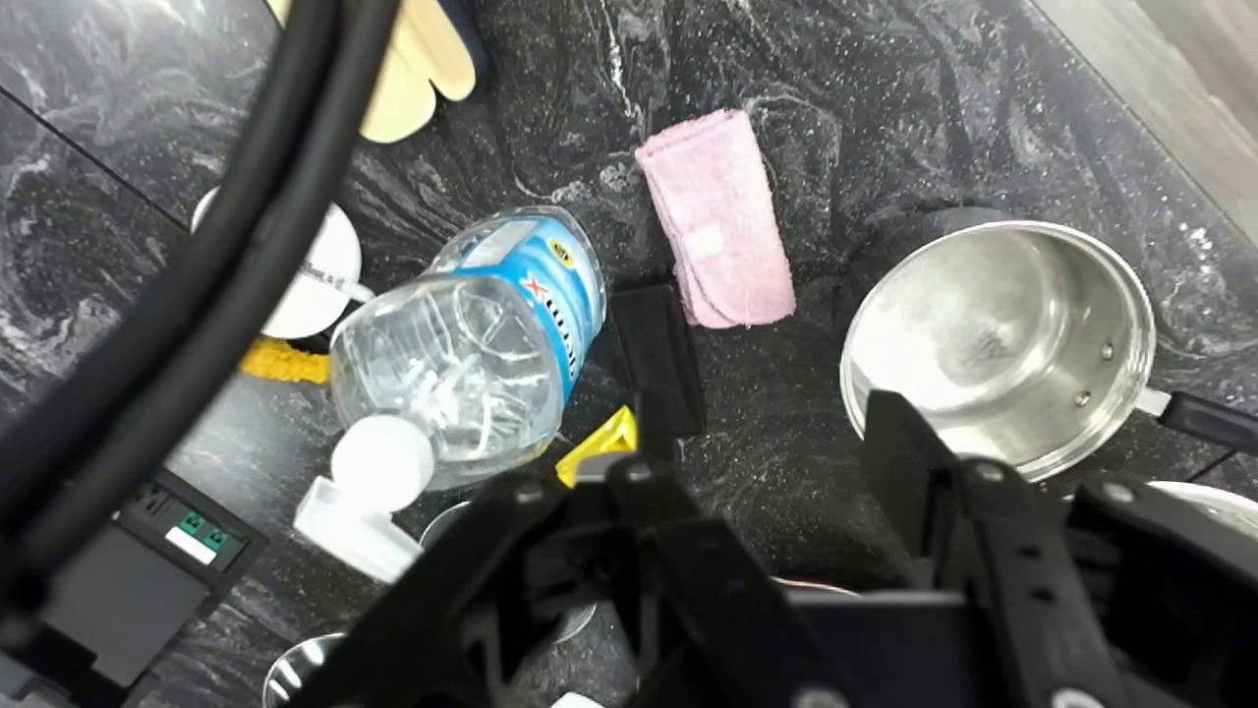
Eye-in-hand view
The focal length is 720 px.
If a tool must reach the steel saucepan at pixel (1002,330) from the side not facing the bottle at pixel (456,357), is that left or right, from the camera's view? right
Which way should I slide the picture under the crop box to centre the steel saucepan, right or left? left
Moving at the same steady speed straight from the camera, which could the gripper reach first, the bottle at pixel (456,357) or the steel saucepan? the bottle
